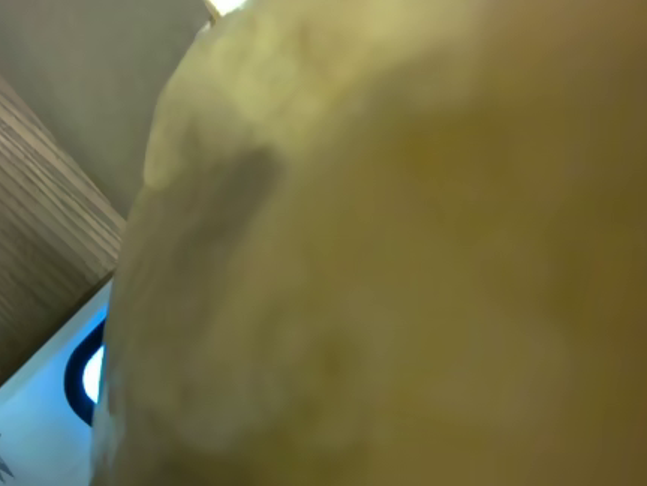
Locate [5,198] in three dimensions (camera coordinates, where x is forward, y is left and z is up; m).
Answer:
(0.220, 0.155, 0.022)

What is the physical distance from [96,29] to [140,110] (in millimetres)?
47

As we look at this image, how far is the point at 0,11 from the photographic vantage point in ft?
0.837

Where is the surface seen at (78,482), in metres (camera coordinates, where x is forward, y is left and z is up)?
(0.143, 0.076, -0.074)

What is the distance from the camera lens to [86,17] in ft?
0.804

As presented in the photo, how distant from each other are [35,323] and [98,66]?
0.469 feet

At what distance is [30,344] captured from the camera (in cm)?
20.1

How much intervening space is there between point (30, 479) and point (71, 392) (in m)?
0.030

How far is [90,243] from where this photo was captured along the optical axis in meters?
0.249

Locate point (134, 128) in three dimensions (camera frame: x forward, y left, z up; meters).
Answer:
(0.268, 0.109, 0.066)

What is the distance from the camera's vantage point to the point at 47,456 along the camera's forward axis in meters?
0.140

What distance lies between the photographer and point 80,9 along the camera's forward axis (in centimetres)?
24.4

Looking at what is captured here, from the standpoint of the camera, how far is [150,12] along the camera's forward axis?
236mm

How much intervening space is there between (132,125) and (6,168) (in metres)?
0.070

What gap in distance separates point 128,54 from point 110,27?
1.6 cm

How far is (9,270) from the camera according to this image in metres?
0.207

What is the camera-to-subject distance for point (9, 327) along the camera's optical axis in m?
0.196
